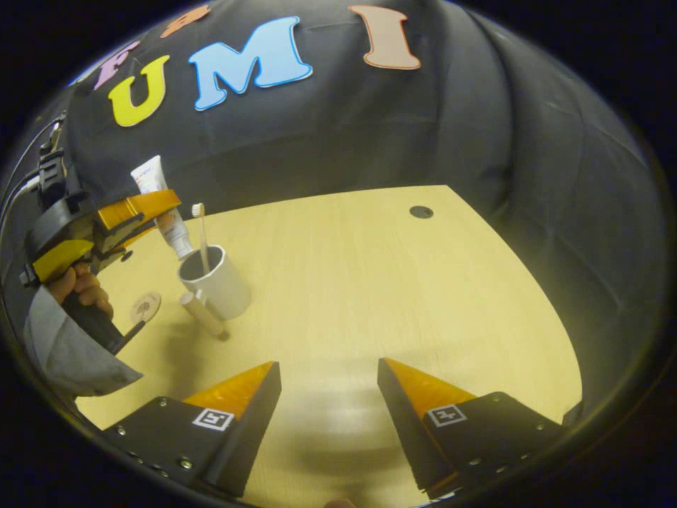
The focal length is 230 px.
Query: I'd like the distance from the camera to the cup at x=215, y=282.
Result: Around 0.267m.
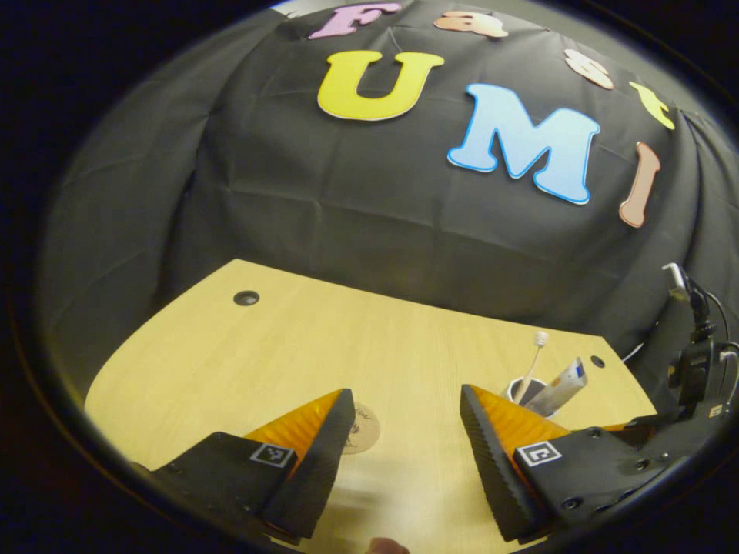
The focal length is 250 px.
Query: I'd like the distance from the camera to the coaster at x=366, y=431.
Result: Around 0.257m.
